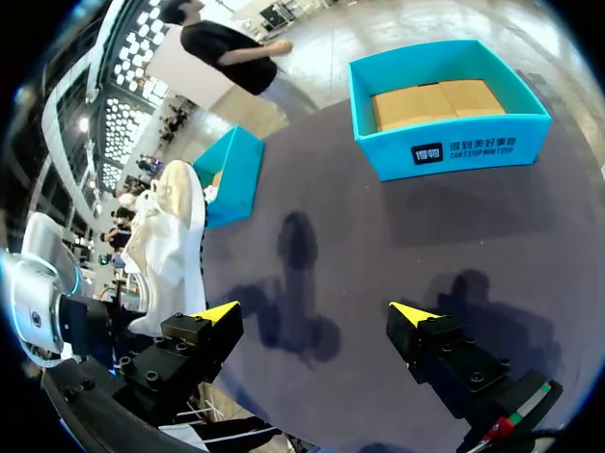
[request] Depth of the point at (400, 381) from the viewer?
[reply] 254 millimetres
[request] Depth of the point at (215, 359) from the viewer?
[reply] 71 millimetres
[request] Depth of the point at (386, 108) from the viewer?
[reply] 434 millimetres
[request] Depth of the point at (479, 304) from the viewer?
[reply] 221 millimetres
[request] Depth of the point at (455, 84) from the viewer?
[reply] 318 millimetres
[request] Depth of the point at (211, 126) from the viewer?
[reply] 4015 millimetres
